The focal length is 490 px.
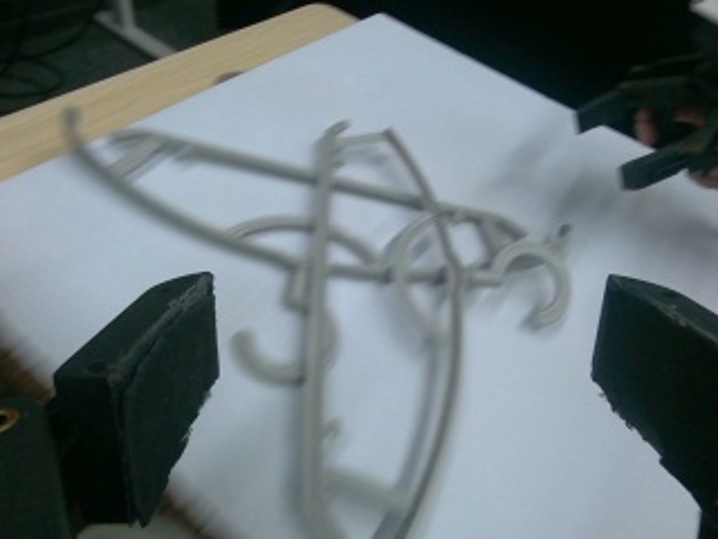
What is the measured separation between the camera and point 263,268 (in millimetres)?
349

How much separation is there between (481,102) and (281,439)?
1.464ft

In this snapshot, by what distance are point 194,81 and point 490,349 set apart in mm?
416

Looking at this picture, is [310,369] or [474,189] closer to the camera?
[310,369]

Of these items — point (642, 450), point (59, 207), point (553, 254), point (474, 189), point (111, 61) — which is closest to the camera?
point (642, 450)

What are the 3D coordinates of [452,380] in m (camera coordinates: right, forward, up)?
(0.061, 0.319, -0.073)

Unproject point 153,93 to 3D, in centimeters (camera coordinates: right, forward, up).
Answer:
(-21.1, 50.1, 18.1)

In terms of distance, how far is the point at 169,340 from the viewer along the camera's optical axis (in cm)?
7.6

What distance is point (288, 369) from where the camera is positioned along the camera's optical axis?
0.980ft

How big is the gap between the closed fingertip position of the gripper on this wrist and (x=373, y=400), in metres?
0.20

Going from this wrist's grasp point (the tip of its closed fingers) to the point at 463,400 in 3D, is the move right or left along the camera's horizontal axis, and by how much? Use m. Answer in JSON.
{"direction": "right", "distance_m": 0.056}

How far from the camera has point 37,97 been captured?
4.952 ft

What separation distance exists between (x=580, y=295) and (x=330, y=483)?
0.827ft

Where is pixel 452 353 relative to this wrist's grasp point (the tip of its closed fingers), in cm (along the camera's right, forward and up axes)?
(5.3, 22.0, -5.0)

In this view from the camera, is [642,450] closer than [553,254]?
Yes

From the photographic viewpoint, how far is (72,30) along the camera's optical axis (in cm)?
178.7

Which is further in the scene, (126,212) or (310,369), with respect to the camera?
(126,212)

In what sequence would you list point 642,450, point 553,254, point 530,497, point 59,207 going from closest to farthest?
point 530,497
point 642,450
point 59,207
point 553,254

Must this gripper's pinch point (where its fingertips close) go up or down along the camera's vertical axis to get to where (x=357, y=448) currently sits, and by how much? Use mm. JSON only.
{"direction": "down", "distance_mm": 95}

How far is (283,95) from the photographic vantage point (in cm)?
49.7

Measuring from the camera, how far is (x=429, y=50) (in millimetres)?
618

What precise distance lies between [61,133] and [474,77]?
0.45 meters

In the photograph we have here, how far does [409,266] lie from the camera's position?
0.38 meters

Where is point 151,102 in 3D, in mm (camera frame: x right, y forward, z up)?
(-208, 488, 168)

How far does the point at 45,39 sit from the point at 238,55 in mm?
1600

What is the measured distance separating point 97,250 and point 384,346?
8.16 inches

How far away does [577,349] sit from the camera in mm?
356
